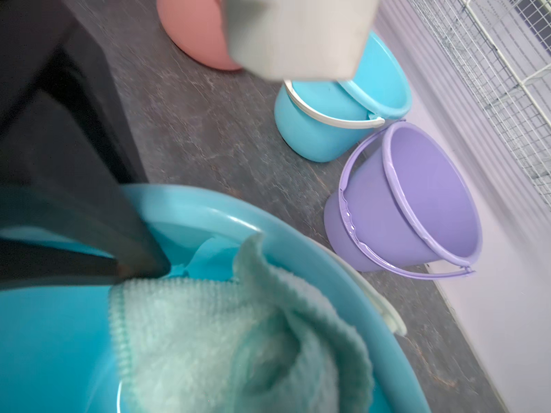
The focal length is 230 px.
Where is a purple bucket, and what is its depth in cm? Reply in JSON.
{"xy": [401, 218], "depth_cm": 27.6}
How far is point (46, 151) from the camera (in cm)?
4.6
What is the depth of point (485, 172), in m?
0.484
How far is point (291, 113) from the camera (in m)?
0.399
